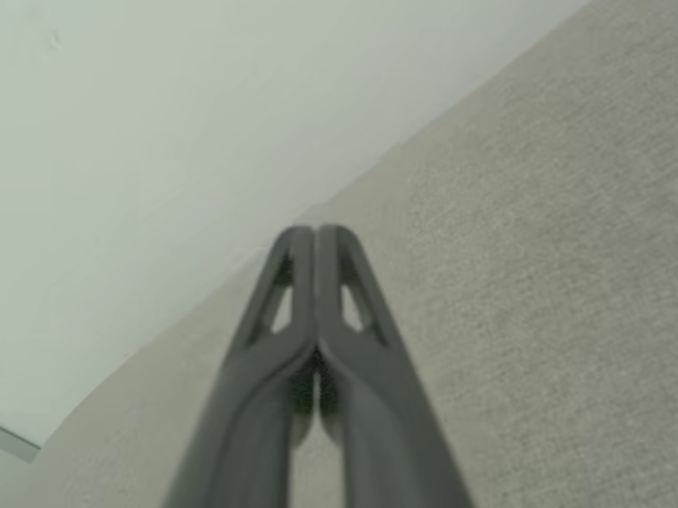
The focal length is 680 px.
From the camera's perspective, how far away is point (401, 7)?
0.591 m

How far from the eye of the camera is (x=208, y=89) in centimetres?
66.1

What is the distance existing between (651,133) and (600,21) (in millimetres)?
127

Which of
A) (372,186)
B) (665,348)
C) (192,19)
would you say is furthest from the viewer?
(192,19)

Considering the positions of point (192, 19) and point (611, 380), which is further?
point (192, 19)

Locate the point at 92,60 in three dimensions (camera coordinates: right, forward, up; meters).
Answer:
(-0.250, 0.653, 0.196)

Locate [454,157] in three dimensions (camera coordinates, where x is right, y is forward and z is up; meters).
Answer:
(0.072, 0.416, 0.061)

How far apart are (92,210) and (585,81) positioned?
60.2cm

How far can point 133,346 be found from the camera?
3.057ft

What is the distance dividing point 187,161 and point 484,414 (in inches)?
20.91

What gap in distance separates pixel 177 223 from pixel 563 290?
58.0 cm

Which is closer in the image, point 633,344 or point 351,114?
point 633,344

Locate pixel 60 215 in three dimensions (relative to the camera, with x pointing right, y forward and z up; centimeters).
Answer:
(-33.5, 78.7, 4.8)

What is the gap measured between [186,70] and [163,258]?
261 millimetres

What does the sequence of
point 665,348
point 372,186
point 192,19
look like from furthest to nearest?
point 192,19
point 372,186
point 665,348

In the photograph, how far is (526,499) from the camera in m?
0.235

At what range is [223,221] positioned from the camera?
0.770 meters

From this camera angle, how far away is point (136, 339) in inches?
36.18

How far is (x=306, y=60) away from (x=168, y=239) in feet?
0.960

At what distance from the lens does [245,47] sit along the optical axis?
2.059 feet

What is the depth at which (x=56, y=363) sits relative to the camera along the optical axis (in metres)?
0.977

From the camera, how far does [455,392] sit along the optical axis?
0.937 ft

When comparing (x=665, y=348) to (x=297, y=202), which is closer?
(x=665, y=348)
